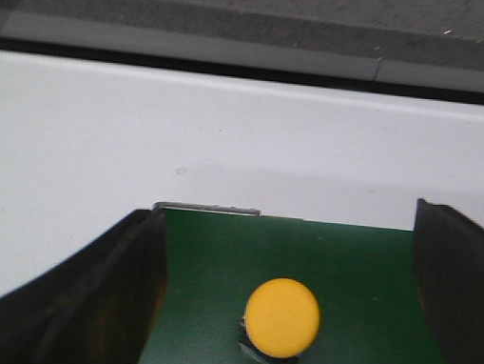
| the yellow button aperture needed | 3.8cm. |
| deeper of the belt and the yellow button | The belt. |
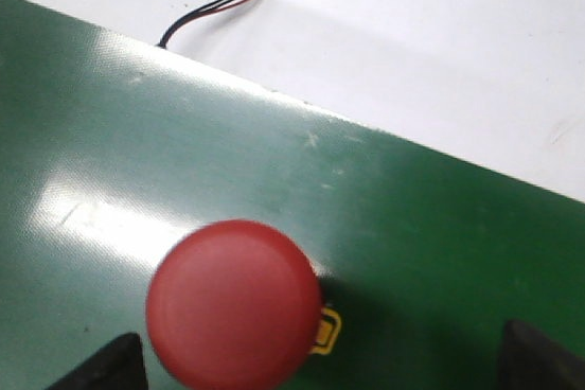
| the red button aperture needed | 3.6cm. |
